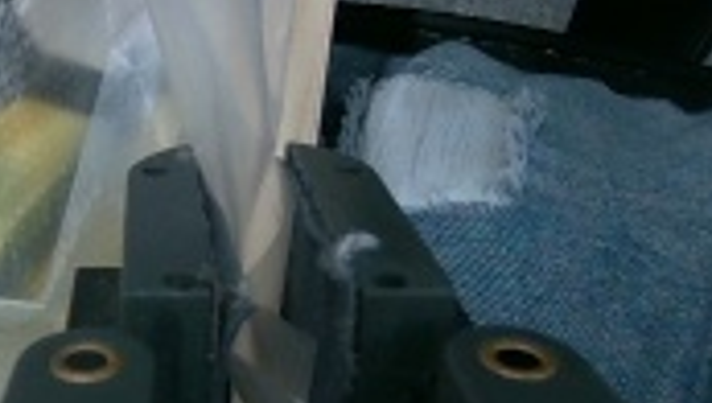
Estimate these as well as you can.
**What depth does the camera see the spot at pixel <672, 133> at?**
About 24 centimeters

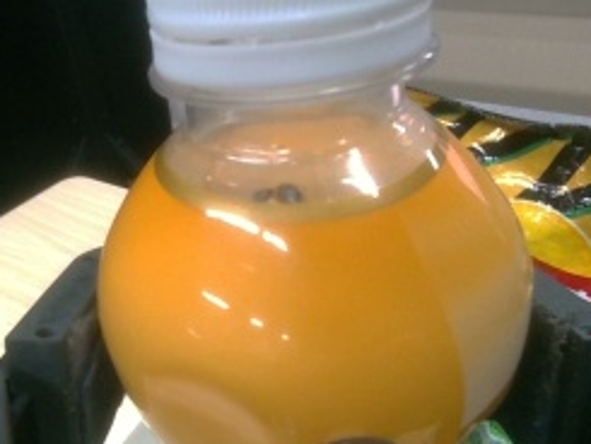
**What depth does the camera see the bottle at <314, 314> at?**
About 6 centimeters

